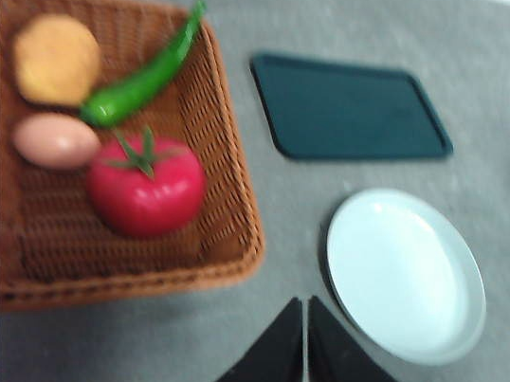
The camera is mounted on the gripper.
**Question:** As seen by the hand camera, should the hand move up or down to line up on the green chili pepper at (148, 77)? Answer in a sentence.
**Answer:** Move the hand up.

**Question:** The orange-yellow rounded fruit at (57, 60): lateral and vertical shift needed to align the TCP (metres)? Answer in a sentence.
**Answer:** You'd go 0.194 metres left and 0.060 metres up.

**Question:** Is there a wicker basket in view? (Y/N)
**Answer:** Y

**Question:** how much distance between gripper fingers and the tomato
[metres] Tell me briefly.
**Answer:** About 0.211 metres straight-line.

